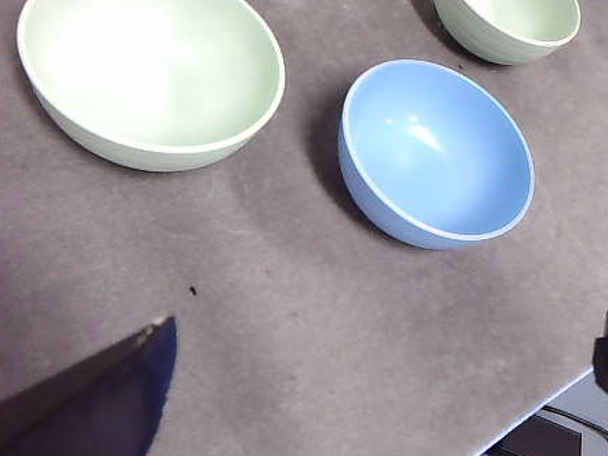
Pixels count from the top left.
Determine the axial distance between the fingertips and the blue bowl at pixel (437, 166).
319 millimeters

On which side, left or right, of the fingers is the blue bowl?
right

